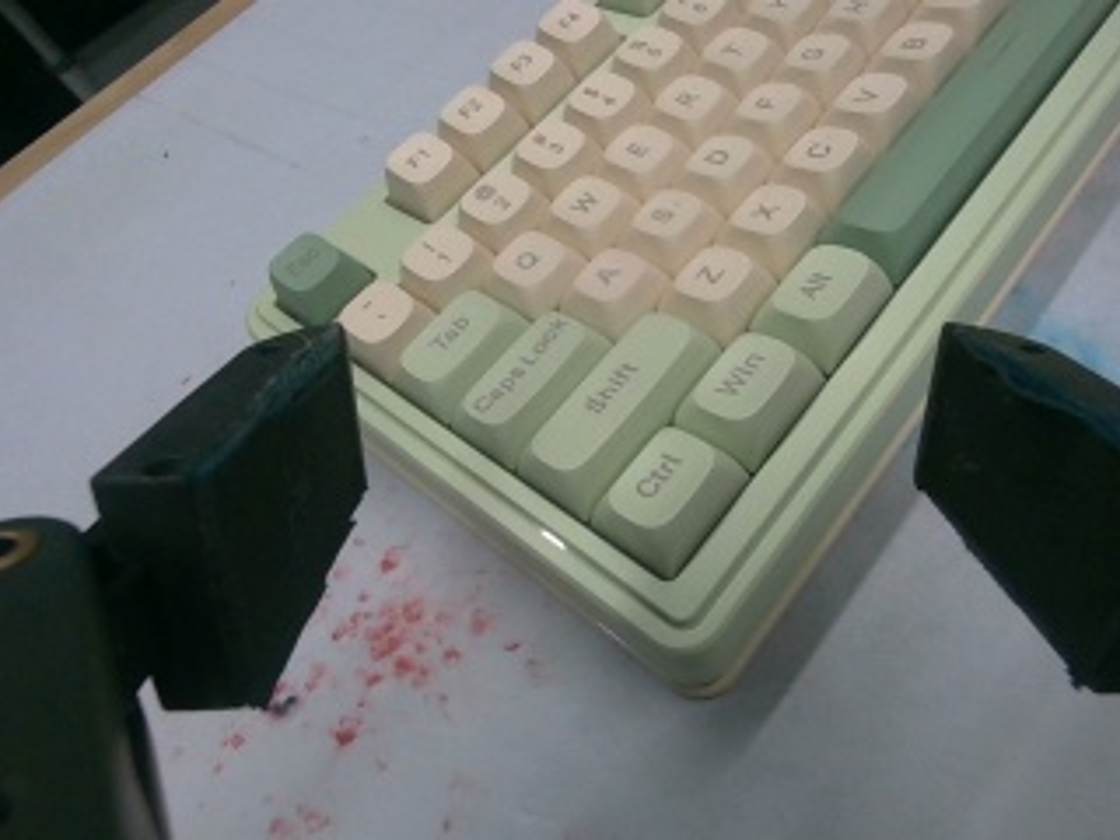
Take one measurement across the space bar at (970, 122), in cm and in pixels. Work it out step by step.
True size ≈ 1.8 cm
Edges: (934, 95), (1004, 149)
Apparent size = √((1004 - 934)² + (149 - 95)²) = 88 px
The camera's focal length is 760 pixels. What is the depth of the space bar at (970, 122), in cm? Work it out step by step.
Depth = focal length × true size / apparent size = 760 × 1.8 / 88 = 15.5 cm
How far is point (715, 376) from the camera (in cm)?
13.4
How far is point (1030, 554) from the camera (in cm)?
8.3
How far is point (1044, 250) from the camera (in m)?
0.161
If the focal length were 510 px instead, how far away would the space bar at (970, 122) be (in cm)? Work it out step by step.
Depth = focal length × true size / apparent size = 510 × 1.8 / 88 = 10.4 cm
